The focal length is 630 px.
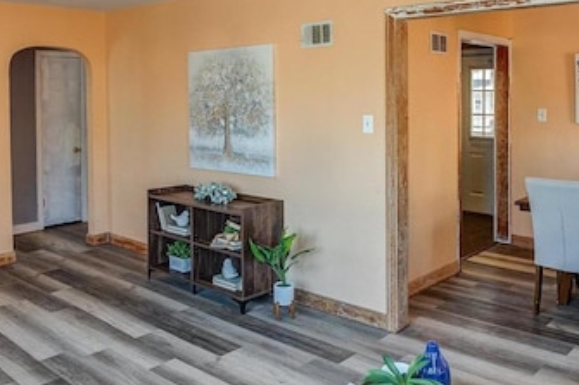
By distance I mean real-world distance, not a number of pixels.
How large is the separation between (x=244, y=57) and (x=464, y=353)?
9.01 ft

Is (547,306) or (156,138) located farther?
(156,138)

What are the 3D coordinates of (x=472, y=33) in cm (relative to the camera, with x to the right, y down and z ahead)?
(168, -145, 567)

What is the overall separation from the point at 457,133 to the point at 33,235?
4874 mm

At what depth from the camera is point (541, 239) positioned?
165 inches

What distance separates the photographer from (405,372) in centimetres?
200

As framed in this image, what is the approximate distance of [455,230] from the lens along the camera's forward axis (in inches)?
217

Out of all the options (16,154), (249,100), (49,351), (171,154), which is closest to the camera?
(49,351)

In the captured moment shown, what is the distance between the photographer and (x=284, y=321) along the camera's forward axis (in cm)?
433

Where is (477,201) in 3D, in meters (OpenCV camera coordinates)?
(2.47, 0.11, 8.05)

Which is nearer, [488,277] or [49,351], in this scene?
[49,351]

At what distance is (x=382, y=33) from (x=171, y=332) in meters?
2.38

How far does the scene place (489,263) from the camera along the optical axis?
5.79 m

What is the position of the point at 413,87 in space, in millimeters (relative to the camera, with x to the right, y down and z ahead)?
(983, -825, 4894)

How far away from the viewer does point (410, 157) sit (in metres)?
4.96

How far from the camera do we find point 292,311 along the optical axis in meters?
4.44

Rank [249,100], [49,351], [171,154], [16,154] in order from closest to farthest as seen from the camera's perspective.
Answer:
[49,351]
[249,100]
[171,154]
[16,154]

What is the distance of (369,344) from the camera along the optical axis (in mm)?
3905

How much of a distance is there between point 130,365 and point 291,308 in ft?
4.06

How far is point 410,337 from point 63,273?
10.7ft

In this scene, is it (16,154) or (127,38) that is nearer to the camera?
(127,38)

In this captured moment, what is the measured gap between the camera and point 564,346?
375 centimetres

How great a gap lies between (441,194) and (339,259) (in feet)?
4.50
